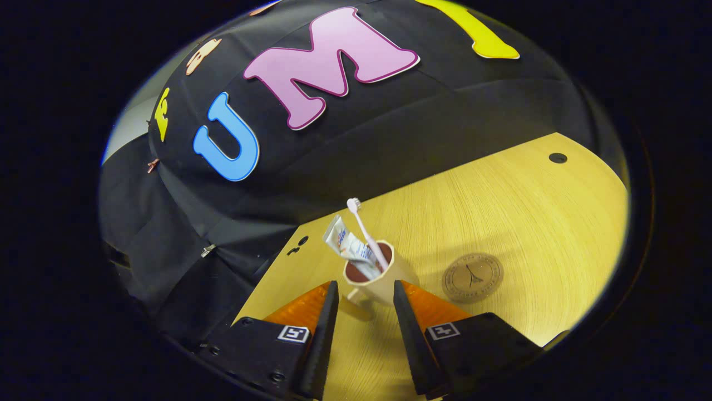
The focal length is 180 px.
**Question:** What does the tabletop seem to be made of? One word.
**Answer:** Wood

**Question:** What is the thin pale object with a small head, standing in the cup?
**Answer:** It is a toothbrush.

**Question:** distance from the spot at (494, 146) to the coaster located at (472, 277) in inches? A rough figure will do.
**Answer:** 15 in

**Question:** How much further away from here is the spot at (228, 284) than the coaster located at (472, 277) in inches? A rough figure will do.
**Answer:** 22 in

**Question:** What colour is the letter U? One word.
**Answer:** Blue

